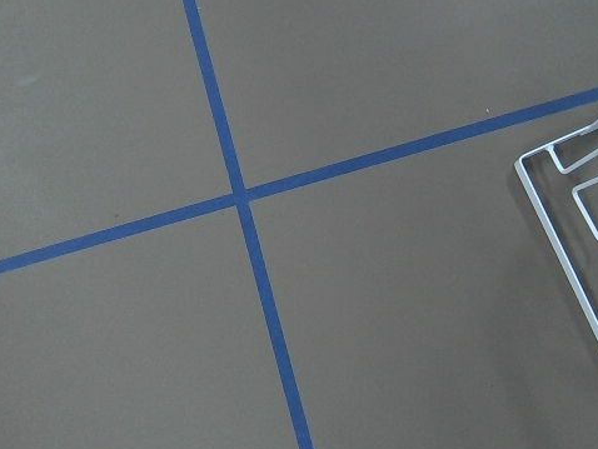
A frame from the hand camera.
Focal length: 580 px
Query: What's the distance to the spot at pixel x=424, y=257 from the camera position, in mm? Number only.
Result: 430
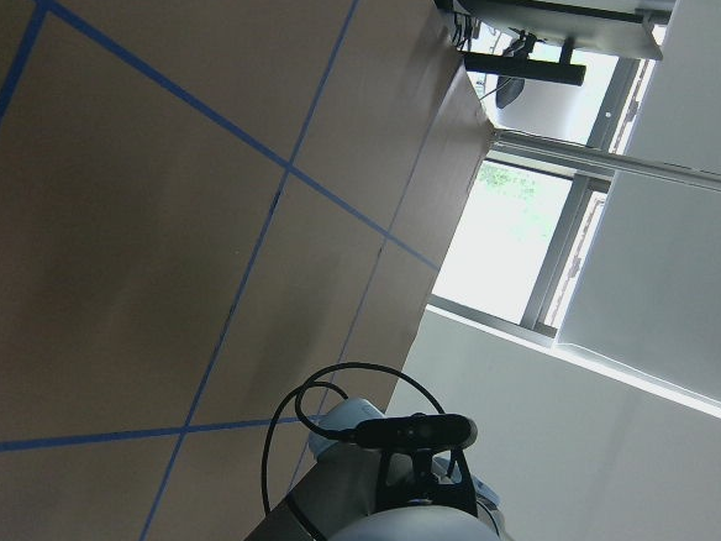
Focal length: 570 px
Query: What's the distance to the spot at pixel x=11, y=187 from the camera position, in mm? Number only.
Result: 491
